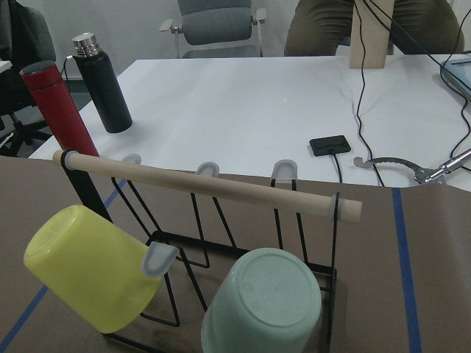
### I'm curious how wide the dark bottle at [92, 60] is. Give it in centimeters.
about 6.7 cm

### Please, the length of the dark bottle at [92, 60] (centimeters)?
about 23.1 cm

